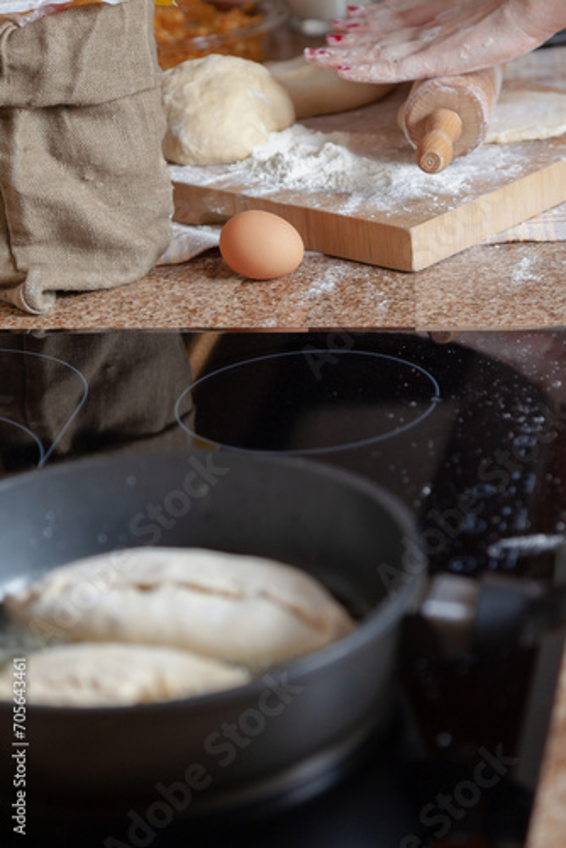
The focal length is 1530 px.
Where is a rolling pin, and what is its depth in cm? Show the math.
Pixel: (449, 116)
Endpoints: (416, 156), (499, 66)
Apparent size = sqrt((499 - 416)**2 + (156 - 66)**2) = 122 px
Actual size ~ 9.2 cm
Depth = focal length * actual size / apparent size = 1530 * 9.2 / 122 = 115.4 cm
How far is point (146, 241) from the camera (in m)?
1.093
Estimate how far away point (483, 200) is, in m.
1.101
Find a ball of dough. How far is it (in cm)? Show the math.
Pixel: (221, 109)
Endpoints: (168, 122), (287, 94)
Apparent size = sqrt((287 - 168)**2 + (122 - 94)**2) = 122 px
Actual size ~ 9.7 cm
Depth = focal length * actual size / apparent size = 1530 * 9.7 / 122 = 121.6 cm
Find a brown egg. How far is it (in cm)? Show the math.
Pixel: (261, 245)
Endpoints: (221, 234), (302, 255)
Apparent size = sqrt((302 - 221)**2 + (255 - 234)**2) = 84 px
Actual size ~ 5.9 cm
Depth = focal length * actual size / apparent size = 1530 * 5.9 / 84 = 107.5 cm
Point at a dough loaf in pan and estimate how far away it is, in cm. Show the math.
Pixel: (185, 606)
Endpoints: (9, 596), (351, 619)
Apparent size = sqrt((351 - 9)**2 + (619 - 596)**2) = 343 px
Actual size ~ 16.1 cm
Depth = focal length * actual size / apparent size = 1530 * 16.1 / 343 = 71.8 cm
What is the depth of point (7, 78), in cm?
100.6
